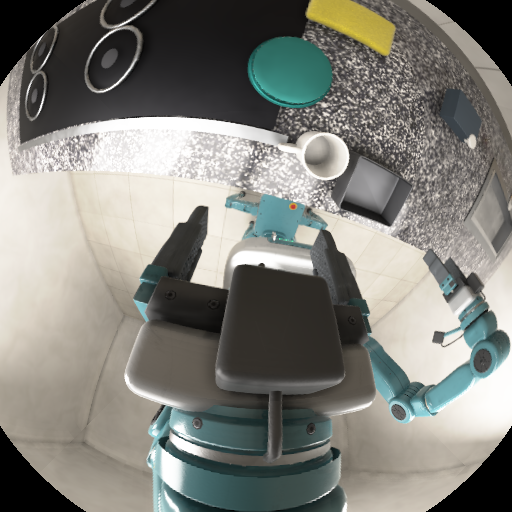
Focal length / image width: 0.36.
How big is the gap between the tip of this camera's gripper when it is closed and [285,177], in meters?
0.258

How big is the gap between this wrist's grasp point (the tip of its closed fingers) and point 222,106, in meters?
0.288

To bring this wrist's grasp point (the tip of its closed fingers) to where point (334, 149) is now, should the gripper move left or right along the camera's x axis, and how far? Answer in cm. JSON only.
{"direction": "right", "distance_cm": 14.1}

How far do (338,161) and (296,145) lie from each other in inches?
3.27

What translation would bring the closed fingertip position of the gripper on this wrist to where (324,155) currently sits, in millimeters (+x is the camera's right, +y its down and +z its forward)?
(132, -181, 162)

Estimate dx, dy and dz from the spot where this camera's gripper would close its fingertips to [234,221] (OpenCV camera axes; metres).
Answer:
(-0.181, -0.259, 1.325)

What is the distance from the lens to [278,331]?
4.1 cm

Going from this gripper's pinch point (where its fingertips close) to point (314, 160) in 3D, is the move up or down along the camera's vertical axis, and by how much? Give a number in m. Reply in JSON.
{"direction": "up", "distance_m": 0.172}

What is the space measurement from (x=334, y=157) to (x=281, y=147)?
0.111 meters

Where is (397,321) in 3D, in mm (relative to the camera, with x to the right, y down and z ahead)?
(2158, 999, 2124)

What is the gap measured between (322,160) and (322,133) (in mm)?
108

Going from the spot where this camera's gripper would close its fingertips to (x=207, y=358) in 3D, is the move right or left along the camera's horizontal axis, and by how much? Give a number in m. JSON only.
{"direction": "left", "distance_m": 0.021}

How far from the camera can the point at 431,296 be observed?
5.325ft

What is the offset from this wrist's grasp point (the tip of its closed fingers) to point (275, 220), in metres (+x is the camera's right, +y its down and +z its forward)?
(0.118, -0.204, 1.003)

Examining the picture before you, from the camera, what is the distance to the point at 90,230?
156.4 cm

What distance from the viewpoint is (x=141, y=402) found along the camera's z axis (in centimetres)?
185.5

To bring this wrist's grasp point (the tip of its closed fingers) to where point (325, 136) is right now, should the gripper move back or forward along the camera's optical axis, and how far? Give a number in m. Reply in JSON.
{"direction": "forward", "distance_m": 0.122}

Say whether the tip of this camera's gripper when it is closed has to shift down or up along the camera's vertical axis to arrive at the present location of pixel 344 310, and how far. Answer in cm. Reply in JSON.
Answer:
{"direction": "down", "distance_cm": 4.7}

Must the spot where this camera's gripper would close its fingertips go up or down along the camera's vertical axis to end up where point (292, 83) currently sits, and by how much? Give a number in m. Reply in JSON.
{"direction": "up", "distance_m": 0.272}

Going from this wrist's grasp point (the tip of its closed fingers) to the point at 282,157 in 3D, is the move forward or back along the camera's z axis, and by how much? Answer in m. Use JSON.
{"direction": "forward", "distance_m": 0.179}
